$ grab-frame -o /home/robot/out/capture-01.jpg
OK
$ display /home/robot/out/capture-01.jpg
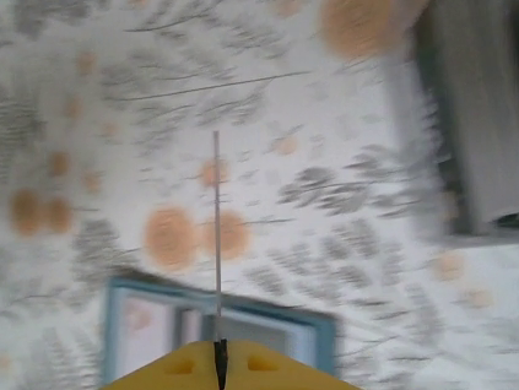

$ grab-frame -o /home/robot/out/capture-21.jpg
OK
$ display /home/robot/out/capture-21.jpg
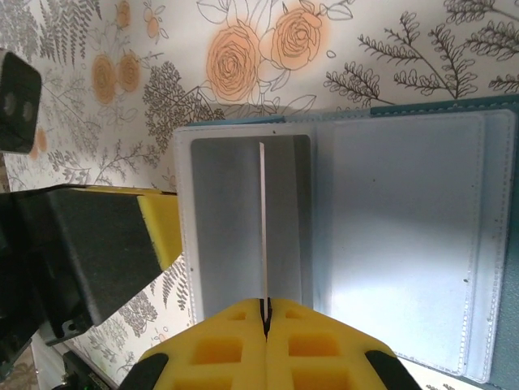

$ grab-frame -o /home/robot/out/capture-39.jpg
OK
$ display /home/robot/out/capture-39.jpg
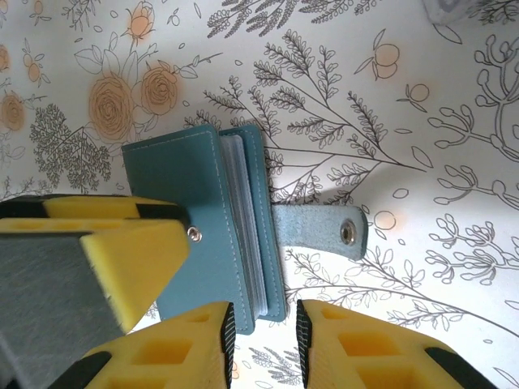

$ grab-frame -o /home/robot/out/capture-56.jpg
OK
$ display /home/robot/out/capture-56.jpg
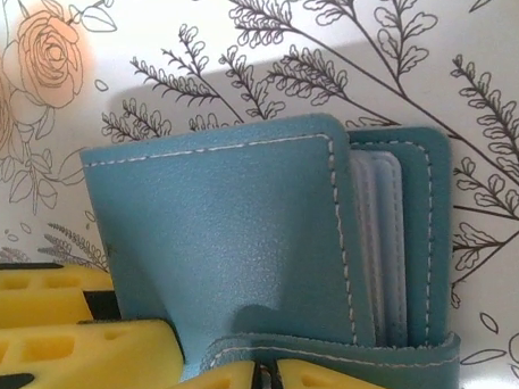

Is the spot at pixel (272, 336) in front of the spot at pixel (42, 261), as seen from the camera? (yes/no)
yes
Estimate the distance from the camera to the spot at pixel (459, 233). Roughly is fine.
9 centimetres
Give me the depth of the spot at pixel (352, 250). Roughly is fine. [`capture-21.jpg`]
13 centimetres
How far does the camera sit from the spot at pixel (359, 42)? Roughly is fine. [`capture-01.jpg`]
25 centimetres
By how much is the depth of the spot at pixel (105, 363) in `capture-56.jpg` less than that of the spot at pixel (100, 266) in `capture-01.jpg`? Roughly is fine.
24 centimetres
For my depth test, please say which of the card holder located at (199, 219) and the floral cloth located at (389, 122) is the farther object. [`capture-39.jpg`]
the card holder
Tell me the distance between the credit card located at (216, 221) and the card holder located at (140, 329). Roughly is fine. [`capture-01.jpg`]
9 centimetres
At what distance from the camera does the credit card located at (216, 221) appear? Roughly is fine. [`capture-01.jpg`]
28 centimetres
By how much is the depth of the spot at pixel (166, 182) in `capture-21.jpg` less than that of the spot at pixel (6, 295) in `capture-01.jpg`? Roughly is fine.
16 centimetres
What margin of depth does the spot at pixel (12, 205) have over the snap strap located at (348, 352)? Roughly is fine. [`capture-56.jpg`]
7 centimetres
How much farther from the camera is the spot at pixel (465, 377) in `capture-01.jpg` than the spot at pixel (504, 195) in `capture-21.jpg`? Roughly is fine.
12 centimetres
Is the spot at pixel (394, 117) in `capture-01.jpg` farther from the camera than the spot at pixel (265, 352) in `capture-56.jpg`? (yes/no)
yes
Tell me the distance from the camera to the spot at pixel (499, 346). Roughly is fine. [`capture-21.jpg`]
11 centimetres
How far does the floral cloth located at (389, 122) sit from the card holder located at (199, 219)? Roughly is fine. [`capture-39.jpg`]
10 centimetres
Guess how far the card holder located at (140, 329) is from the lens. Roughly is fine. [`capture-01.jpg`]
30 centimetres
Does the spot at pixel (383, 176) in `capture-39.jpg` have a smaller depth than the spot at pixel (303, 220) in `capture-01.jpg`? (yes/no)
yes
